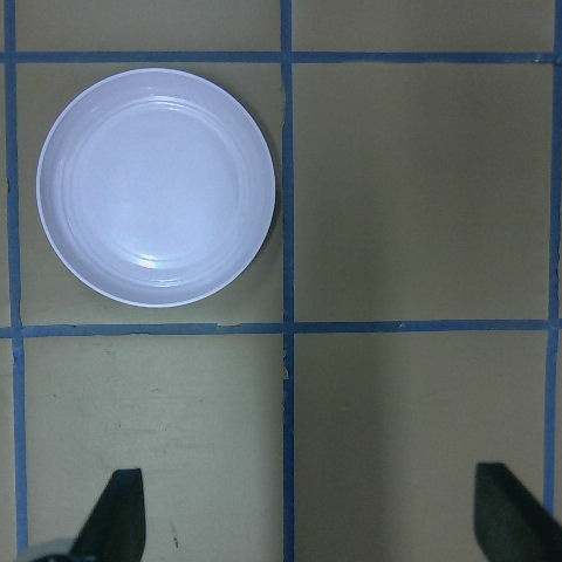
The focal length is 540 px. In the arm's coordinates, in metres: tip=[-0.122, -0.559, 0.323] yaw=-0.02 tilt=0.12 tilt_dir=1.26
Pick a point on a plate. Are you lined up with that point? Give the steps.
Plate: at (156, 170)
Going straight down, the gripper lands at: (268, 348)
Offset right in the picture ≈ -0.096 m
Offset up in the picture ≈ 0.161 m
Picture right, in the arm's axes = (cos(yaw), sin(yaw)) = (cos(-0.02), sin(-0.02)) = (1.000, -0.020)
Picture up, in the arm's axes = (-sin(yaw), cos(yaw)) = (0.020, 1.000)
Move = offset right × picture right + offset up × picture up = -0.096 × (1.000, -0.020) + 0.161 × (0.020, 1.000) = (-0.093, 0.163) m
Goal = tip + move = (-0.122, -0.559) + (-0.093, 0.163) = (-0.215, -0.396) m
Length of the move = √((-0.093)² + 0.163²) = 0.188 m
Lined up (within 0.02 m)? 0.188 ≥ 0.02, so no
